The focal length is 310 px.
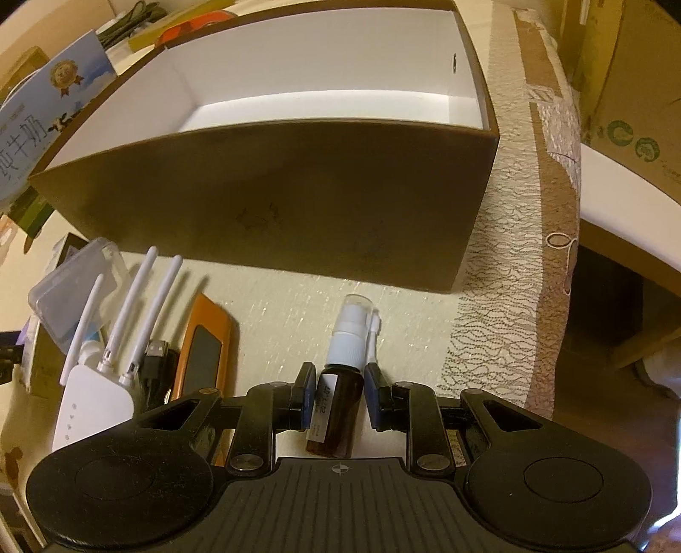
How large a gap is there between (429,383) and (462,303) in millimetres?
53

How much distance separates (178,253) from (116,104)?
20.9cm

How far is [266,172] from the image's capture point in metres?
0.127

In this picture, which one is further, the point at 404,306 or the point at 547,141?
the point at 547,141

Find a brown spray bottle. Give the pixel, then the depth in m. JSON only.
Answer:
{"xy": [338, 408], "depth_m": 0.124}

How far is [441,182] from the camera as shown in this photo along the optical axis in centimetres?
11.1

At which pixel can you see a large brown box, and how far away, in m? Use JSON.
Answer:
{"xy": [272, 191], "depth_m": 0.138}

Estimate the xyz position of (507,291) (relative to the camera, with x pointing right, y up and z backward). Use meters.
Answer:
(0.106, 0.002, -0.180)

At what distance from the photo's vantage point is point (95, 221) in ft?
0.671

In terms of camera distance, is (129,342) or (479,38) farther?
(479,38)

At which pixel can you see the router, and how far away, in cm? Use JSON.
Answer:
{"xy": [93, 400], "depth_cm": 14.6}

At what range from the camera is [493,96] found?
284mm

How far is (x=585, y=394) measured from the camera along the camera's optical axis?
0.538 m

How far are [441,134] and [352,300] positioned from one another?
110 mm

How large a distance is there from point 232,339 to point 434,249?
136mm

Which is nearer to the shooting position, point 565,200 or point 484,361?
point 484,361

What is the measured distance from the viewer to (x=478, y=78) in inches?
4.47

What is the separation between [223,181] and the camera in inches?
5.39

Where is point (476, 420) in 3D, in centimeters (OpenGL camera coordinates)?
(3.5, -3.2, -7.2)

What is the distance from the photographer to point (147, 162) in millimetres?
130
